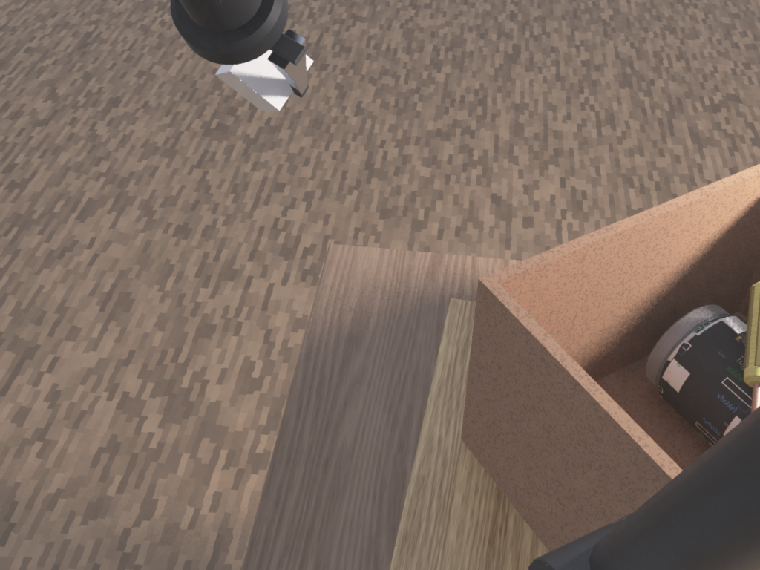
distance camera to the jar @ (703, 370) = 23.9 inches
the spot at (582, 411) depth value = 19.0 inches
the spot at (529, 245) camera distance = 72.5 inches
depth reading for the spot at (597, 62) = 95.7 inches
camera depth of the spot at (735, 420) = 23.1 inches
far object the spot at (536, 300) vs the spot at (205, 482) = The spot at (205, 482)
